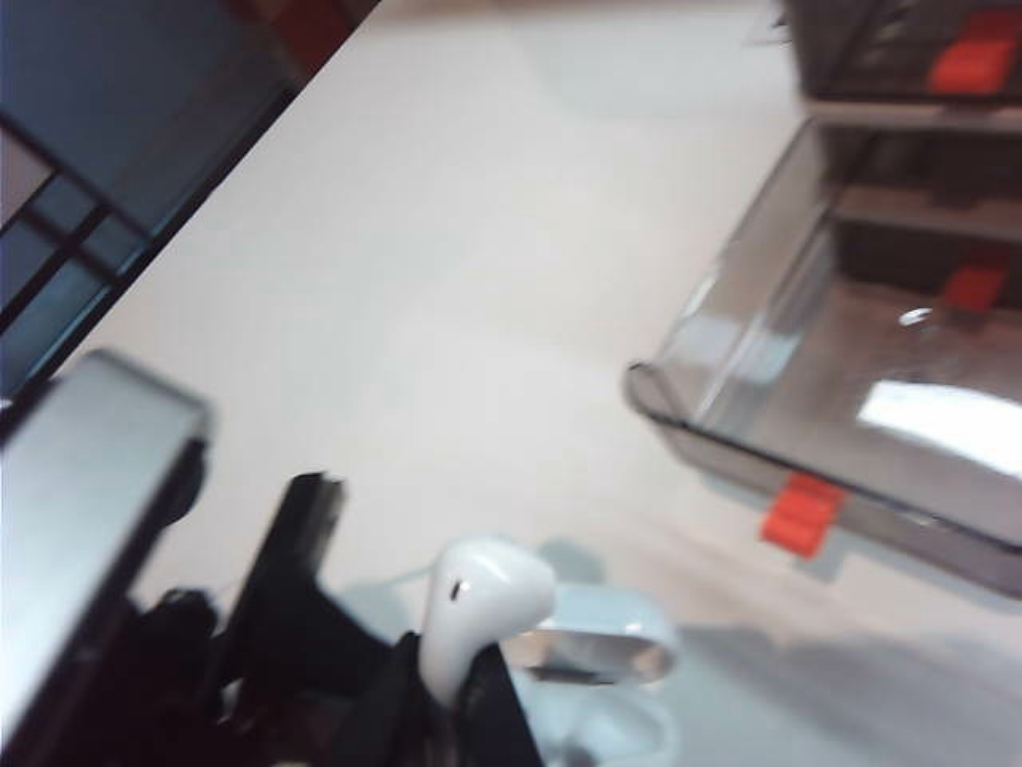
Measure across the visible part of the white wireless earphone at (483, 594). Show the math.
True size ≈ 1.9 cm
Edges: (419, 656), (529, 552)
Apparent size = √((529 - 419)² + (656 - 552)²) = 151 px
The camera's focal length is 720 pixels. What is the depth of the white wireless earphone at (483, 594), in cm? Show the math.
Distance from the camera = focal length · true size / apparent size = 720 · 1.9 / 151 = 9.1 cm
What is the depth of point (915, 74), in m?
0.22
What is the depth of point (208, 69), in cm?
277.4
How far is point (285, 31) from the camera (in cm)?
254.3
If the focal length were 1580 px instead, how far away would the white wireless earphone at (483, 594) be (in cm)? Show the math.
Distance from the camera = focal length · true size / apparent size = 1580 · 1.9 / 151 = 19.9 cm
